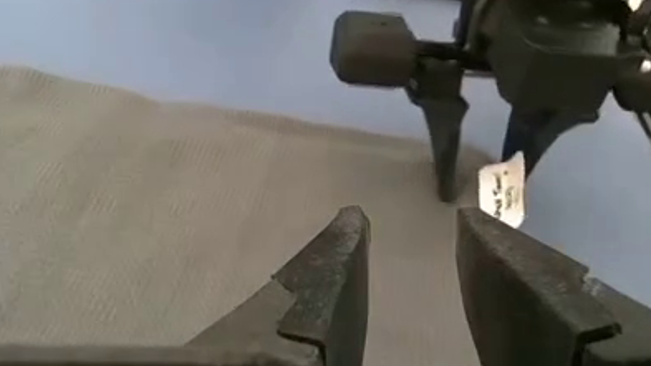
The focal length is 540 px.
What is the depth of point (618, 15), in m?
0.26
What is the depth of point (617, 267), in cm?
32.6
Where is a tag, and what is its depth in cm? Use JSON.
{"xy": [502, 189], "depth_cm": 32.5}
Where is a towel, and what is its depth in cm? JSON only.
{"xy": [73, 176], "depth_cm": 30.9}
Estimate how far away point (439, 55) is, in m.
0.28
